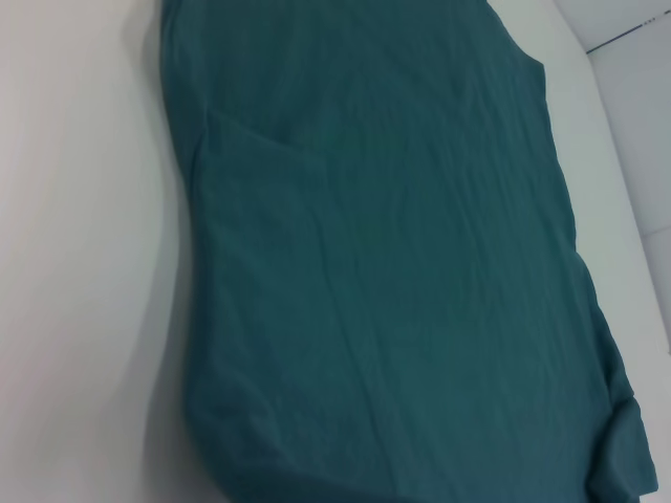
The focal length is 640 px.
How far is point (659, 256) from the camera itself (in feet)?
3.205

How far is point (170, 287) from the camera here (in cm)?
22.3

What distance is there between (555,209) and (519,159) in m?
0.070

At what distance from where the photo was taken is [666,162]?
3.341ft

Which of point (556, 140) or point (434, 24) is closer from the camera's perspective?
point (434, 24)

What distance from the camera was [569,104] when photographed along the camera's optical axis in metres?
0.899

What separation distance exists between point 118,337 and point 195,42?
14.1cm

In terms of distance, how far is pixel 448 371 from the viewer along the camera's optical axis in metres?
0.356

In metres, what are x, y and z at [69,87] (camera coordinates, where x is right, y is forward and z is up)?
(-0.088, 0.219, 0.057)

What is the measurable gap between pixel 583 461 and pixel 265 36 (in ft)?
1.230

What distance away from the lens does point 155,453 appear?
0.646 ft

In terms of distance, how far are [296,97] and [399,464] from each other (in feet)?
0.608

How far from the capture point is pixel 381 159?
1.239 ft

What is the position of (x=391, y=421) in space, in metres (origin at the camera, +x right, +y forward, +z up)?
(0.029, 0.297, -0.077)

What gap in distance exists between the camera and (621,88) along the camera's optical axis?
1112 mm

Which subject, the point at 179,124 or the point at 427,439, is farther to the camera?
the point at 427,439

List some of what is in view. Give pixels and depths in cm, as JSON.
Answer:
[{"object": "shirt", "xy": [388, 271], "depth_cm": 34.0}]

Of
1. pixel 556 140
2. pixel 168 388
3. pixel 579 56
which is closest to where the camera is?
pixel 168 388
